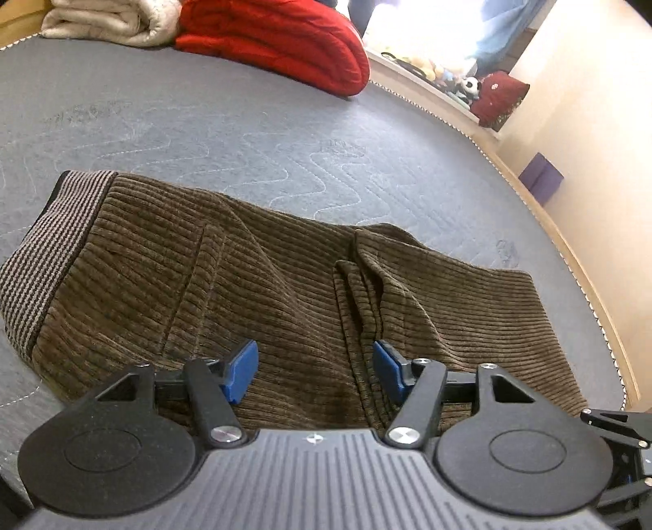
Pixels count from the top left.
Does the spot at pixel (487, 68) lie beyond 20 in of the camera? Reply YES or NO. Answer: YES
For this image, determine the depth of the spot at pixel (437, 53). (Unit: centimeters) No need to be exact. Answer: 134 cm
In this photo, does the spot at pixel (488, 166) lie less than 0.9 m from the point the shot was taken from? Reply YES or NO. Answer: NO
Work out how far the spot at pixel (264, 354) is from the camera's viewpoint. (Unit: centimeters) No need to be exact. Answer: 23 cm
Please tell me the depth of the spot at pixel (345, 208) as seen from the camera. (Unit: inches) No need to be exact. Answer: 17 in
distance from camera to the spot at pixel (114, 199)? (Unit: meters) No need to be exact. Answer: 0.21 m
